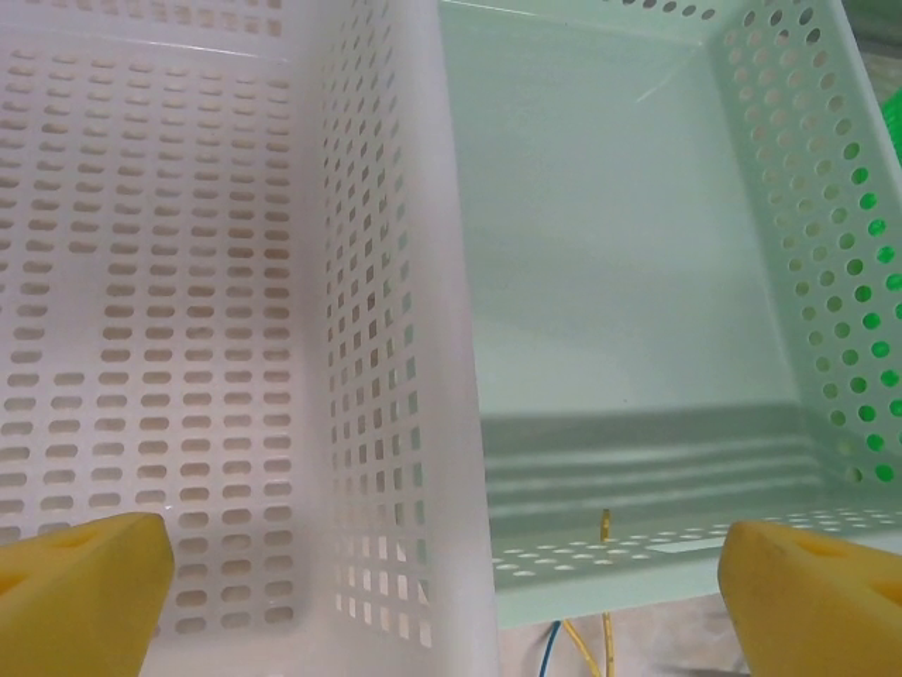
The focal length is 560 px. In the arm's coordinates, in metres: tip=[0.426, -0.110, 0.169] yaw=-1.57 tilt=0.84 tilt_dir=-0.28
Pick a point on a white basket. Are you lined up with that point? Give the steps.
White basket: pixel (236, 313)
Spot straight below the gripper: (352, 541)
Offset right in the picture ≈ -0.052 m
Offset up in the picture ≈ 0.094 m
Picture right, in the arm's axes = (cos(yaw), sin(yaw)) = (cos(-1.57), sin(-1.57)) = (0.001, -1.000)
Picture up, in the arm's axes = (-sin(yaw), cos(yaw)) = (1.000, 0.001)
Move = offset right * picture right + offset up * picture up = -0.052 * (0.001, -1.000) + 0.094 * (1.000, 0.001) = (0.094, 0.052) m
New position = tip + move = (0.426, -0.110) + (0.094, 0.052) = (0.520, -0.058) m
Distance to move = sqrt(0.094^2 + 0.052^2) = 0.107 m
Lined up (within 0.02 m)? 0.107 >= 0.02, so no
